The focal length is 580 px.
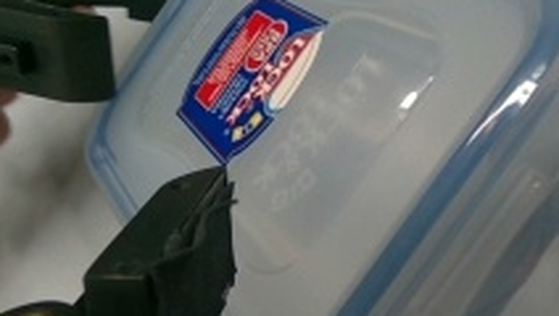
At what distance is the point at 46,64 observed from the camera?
0.154 m

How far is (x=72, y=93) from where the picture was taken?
0.155m

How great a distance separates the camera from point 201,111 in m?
0.139

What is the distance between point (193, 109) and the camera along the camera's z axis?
0.142m

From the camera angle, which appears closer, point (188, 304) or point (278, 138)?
point (188, 304)

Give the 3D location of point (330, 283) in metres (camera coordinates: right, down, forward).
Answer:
(0.009, 0.021, 0.094)

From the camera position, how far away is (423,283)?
0.089 metres

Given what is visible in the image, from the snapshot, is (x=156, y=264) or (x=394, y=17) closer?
(x=156, y=264)

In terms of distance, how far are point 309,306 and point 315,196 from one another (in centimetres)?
2.0

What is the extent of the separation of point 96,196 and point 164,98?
0.413 ft

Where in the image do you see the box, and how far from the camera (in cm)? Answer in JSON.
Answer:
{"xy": [354, 125], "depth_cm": 10.3}

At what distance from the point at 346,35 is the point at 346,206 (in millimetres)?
37

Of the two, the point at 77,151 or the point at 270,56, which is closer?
the point at 270,56

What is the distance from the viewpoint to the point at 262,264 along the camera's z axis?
98 mm

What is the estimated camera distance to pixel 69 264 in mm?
257

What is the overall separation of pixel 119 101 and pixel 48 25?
0.102 feet

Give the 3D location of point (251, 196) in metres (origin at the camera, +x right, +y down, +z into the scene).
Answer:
(-0.005, 0.008, 0.115)

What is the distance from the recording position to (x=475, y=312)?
4.88 inches
